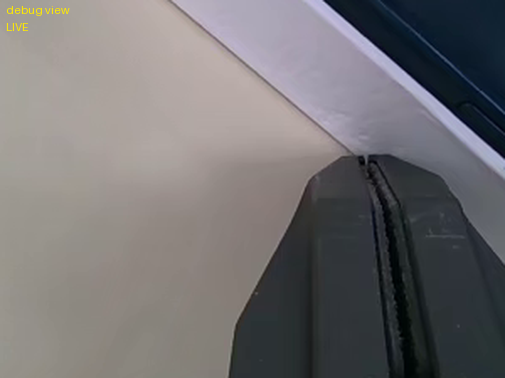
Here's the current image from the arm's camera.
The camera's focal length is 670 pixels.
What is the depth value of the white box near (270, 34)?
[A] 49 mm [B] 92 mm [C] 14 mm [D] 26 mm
B

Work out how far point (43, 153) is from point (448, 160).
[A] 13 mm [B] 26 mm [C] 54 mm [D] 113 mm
C

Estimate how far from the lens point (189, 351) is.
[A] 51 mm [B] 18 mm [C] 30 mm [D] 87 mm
D

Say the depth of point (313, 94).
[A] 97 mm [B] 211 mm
A

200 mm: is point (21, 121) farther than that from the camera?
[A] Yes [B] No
B

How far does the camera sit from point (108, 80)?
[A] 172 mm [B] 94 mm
B

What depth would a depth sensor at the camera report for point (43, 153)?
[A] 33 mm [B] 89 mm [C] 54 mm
B

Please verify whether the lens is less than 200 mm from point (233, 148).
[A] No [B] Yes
B

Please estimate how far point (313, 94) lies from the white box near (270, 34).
11 mm.

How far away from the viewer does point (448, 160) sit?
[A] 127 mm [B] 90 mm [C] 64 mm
B

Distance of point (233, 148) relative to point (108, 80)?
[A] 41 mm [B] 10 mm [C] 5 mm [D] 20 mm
D

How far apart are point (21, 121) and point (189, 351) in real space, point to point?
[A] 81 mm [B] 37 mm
B

